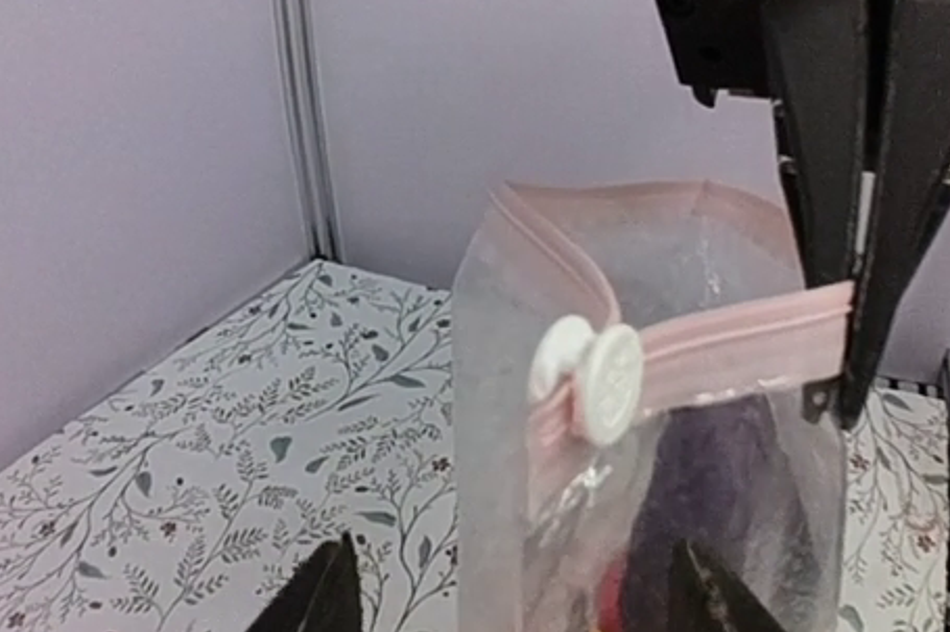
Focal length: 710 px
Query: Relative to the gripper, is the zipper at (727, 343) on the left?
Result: No.
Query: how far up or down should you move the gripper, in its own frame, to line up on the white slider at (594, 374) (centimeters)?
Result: Up by 3.1 centimeters.
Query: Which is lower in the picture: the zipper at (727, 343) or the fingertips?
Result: The fingertips.
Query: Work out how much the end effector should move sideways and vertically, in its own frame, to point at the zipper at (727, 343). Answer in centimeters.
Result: Right by 3.1 centimeters and up by 2.6 centimeters.
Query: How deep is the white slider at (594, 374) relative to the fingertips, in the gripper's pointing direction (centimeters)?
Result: 0.9 centimeters.
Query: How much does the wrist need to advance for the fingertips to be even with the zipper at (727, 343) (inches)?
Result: 0.8 inches.
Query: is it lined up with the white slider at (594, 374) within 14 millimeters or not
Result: No.
